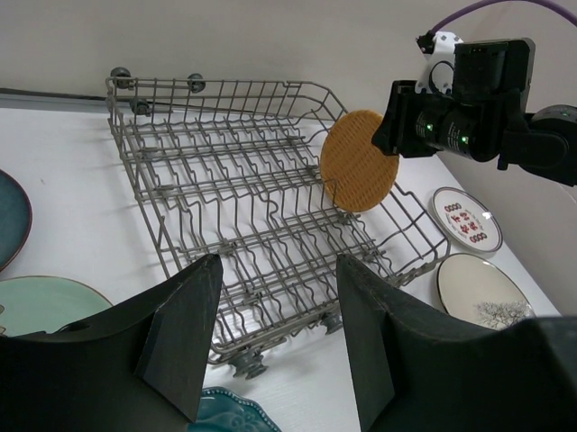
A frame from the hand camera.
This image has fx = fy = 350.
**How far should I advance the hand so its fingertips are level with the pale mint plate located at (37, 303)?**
around 0.090 m

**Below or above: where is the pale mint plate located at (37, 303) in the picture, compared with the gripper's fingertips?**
below

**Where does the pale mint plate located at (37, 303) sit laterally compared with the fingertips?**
0.272 m to the left

